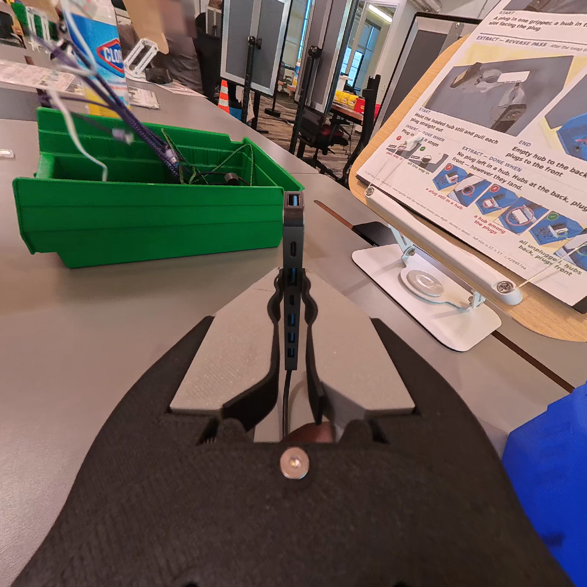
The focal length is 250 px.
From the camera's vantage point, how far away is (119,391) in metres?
0.196

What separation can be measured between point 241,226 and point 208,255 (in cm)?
6.3

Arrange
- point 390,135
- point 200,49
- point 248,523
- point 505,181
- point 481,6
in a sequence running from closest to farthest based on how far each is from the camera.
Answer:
point 248,523 → point 505,181 → point 390,135 → point 200,49 → point 481,6

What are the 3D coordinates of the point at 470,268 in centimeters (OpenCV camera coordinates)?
(17.5, -2.5, 24.3)

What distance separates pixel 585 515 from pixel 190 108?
1271 millimetres

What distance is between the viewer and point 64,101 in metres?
0.656

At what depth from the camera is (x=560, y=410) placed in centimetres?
20.6

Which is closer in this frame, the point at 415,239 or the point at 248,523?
the point at 248,523

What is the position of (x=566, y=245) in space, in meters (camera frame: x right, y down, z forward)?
(0.244, -0.042, 0.219)

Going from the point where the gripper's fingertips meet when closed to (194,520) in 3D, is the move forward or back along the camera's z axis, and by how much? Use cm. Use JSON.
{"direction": "back", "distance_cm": 11.0}

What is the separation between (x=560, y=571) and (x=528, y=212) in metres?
0.299

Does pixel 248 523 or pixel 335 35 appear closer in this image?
pixel 248 523

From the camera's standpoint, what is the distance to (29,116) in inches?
21.10

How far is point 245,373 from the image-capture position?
7.3 centimetres

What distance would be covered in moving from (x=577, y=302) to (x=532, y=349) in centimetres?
22.0

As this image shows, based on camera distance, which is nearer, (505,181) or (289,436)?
(289,436)

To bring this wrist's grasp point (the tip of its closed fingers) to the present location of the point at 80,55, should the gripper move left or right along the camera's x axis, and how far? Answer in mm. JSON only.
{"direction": "left", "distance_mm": 311}

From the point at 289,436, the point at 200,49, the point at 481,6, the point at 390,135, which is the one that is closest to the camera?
the point at 289,436

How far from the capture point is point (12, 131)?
46.7 centimetres

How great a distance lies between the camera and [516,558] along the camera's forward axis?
0.039 metres

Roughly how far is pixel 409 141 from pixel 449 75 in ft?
0.308

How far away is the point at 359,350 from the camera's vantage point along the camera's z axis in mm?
81

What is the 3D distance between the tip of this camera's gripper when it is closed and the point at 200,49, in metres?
2.383

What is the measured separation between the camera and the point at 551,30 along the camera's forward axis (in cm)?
25.5

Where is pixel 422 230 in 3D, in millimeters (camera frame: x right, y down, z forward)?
(145, -72, 278)

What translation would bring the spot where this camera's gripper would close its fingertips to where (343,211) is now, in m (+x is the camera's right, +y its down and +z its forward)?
(0.119, -0.178, 0.426)

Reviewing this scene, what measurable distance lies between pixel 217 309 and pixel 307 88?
3.312 feet
